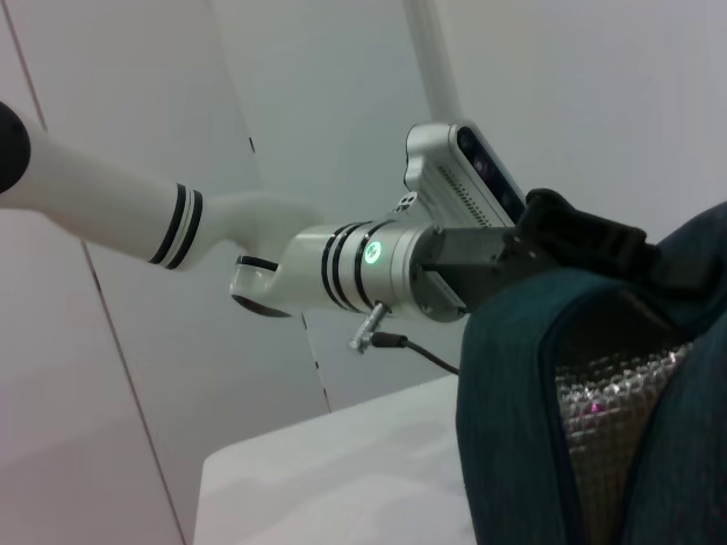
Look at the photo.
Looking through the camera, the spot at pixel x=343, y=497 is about 1.8 ft away.
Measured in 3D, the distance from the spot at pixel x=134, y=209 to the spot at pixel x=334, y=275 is 0.5 ft.
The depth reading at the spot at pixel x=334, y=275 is 1.4 ft.
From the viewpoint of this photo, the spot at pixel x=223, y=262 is 4.8 ft away.
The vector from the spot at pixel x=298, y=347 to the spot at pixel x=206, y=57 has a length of 2.0 ft.
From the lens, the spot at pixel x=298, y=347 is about 5.0 ft away.
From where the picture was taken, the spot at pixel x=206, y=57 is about 4.6 ft away.
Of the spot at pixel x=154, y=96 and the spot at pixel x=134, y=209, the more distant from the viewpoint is the spot at pixel x=154, y=96.
